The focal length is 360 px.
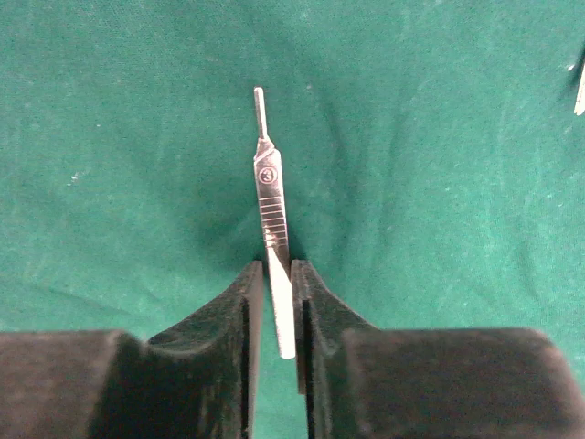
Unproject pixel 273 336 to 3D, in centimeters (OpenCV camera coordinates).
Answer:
(-1.0, 5.3, 16.7)

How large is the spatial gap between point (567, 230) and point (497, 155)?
47 millimetres

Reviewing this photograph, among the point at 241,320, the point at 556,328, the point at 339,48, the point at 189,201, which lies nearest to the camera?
the point at 241,320

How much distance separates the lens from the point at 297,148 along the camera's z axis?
121mm

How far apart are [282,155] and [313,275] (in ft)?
0.137

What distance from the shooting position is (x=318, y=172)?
0.411ft

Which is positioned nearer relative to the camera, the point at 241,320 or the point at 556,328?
the point at 241,320

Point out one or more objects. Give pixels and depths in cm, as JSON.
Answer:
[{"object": "flat steel scalpel handle", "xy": [271, 196], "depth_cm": 12.9}, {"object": "cloth", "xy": [138, 137], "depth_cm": 11.8}]

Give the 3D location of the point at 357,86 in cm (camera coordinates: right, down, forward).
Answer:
(2.0, -4.1, 11.0)

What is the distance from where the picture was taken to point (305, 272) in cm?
12.4

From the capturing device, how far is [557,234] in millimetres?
139

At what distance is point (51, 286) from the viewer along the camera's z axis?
15.0cm

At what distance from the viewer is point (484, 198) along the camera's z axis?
131 millimetres

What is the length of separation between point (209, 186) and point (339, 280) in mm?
66

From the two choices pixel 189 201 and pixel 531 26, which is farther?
pixel 189 201

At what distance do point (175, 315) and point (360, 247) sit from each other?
0.285 feet

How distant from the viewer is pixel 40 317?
15.9cm

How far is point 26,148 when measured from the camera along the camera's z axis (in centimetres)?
11.8
